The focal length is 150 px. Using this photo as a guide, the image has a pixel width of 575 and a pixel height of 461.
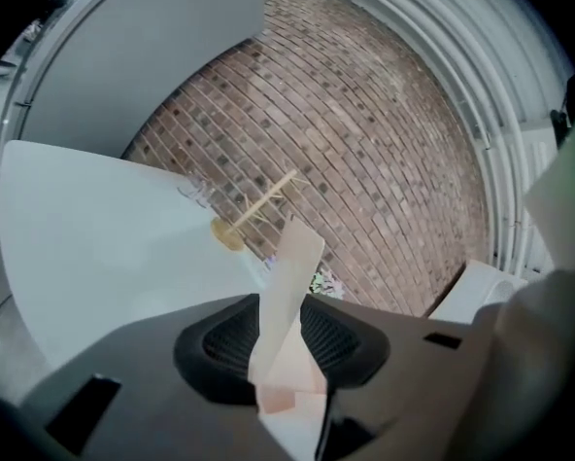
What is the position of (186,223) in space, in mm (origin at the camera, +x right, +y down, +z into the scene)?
(-277, -18, 350)

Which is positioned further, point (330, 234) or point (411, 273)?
point (411, 273)

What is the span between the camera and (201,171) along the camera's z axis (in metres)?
0.534

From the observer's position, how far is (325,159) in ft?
1.883

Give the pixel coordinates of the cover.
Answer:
(288, 272)

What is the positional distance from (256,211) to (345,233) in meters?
0.406

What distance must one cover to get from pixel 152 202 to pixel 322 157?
0.616 m

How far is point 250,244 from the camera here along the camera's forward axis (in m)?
0.619

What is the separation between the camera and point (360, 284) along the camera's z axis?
2.367 feet

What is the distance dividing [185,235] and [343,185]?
2.006ft

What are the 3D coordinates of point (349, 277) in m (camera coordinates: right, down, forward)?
(0.313, 0.240, 0.703)

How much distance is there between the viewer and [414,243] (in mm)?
709

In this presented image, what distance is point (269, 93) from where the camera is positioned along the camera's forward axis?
1.608 ft

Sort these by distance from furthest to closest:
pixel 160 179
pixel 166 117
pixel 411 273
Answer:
pixel 411 273 > pixel 166 117 > pixel 160 179

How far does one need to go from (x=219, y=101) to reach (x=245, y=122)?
0.168 m

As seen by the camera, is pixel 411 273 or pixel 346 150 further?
pixel 411 273

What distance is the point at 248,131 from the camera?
20.51 inches

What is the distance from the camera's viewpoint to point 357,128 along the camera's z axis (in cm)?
55.5
